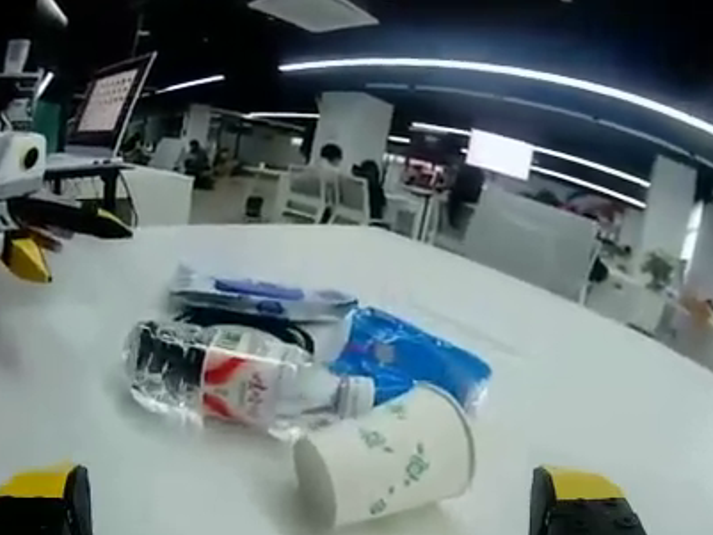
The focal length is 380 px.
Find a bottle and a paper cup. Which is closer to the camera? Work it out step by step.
Bottle: at (235, 374), depth ≈ 23.2 cm
Paper cup: at (400, 457), depth ≈ 17.1 cm
Comparison: 17.1 < 23.2
Answer: paper cup
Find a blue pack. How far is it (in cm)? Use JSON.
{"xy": [388, 351], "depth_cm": 29.9}
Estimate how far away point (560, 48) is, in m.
2.224
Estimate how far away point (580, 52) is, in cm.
210.4
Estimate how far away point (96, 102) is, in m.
0.730
